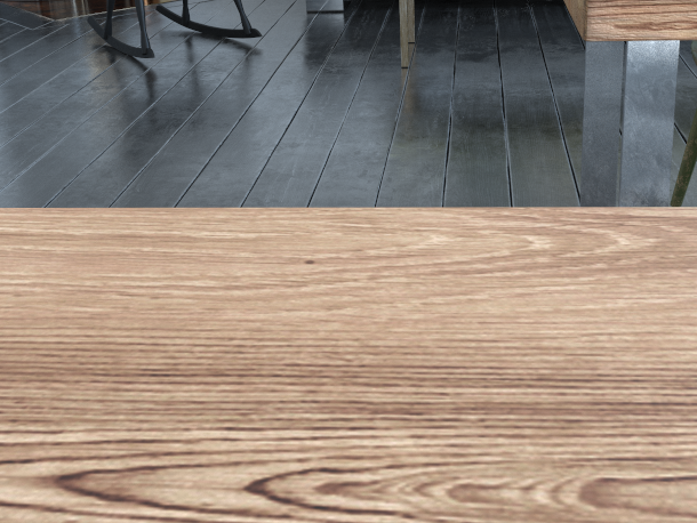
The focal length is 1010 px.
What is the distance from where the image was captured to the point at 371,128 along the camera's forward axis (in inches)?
124

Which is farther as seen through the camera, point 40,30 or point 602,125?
point 40,30

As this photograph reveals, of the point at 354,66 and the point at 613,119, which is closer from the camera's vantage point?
the point at 613,119

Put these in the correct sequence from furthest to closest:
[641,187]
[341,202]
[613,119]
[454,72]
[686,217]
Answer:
[454,72], [341,202], [613,119], [641,187], [686,217]

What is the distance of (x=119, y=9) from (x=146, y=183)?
8.91 ft

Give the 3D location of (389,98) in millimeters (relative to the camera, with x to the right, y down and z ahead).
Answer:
(140, -562, 3446)

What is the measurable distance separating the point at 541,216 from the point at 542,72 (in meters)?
3.62

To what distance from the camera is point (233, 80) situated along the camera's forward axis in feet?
12.4

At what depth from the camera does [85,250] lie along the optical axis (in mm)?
195

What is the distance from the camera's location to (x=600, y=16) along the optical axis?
4.19ft

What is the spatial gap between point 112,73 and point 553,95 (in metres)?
1.73

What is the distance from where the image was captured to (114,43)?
4347 millimetres

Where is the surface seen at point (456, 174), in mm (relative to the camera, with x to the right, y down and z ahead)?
(296, -239, 2740)

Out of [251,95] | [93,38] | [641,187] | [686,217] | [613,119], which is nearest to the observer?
[686,217]

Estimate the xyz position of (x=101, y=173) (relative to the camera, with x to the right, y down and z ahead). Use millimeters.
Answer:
(-703, -253, 2885)

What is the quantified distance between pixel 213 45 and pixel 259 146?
1.47 m

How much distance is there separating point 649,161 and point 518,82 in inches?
79.4

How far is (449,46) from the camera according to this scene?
4.12m

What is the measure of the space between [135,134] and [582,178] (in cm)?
155

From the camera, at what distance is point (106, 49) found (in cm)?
435

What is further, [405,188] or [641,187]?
[405,188]

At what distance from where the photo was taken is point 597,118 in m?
2.20

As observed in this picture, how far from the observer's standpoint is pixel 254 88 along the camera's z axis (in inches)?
144
